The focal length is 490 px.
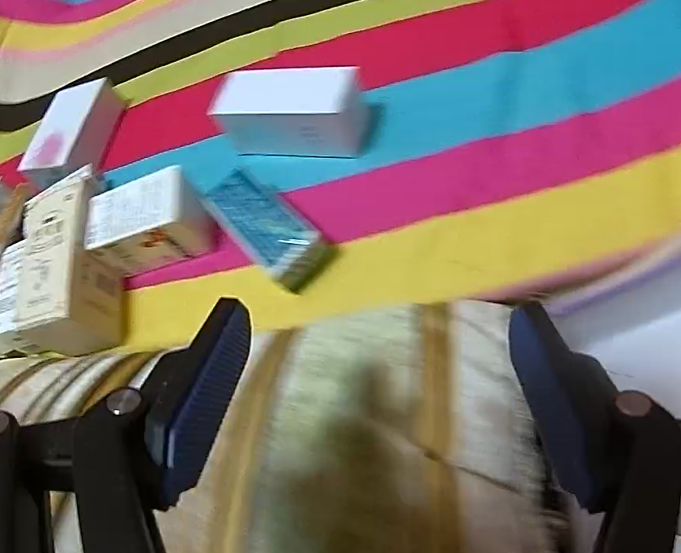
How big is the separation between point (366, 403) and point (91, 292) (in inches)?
6.97

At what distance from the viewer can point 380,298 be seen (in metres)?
0.237

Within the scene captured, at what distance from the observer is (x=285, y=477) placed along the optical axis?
0.151 metres

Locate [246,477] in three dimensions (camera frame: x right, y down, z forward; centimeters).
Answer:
(-3.2, 7.0, 15.4)

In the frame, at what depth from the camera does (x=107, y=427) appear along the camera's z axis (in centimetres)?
7.5

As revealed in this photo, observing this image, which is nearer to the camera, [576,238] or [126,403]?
[126,403]

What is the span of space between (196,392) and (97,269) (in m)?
0.213

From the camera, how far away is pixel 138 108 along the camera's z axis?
366 mm

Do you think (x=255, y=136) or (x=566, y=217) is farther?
(x=255, y=136)

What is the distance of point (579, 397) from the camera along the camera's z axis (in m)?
0.079

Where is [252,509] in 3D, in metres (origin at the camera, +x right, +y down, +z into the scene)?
(-0.029, 0.077, 0.144)

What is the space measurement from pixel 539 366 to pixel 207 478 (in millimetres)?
119

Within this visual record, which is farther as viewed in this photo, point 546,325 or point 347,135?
point 347,135

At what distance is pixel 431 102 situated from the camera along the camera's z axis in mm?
275

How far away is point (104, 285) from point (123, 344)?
38mm

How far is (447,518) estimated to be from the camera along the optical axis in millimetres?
138

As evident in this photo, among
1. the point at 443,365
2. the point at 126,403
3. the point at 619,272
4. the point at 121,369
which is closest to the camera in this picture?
the point at 126,403

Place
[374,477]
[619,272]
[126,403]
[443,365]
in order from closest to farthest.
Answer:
1. [126,403]
2. [374,477]
3. [443,365]
4. [619,272]

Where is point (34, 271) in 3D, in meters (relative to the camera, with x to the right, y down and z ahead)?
(-0.183, 0.006, 0.248)

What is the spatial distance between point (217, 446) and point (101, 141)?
0.944ft

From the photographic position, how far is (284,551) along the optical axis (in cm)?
13.2

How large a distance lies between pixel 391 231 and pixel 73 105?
28.9 centimetres

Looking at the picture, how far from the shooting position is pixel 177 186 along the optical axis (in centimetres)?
25.5
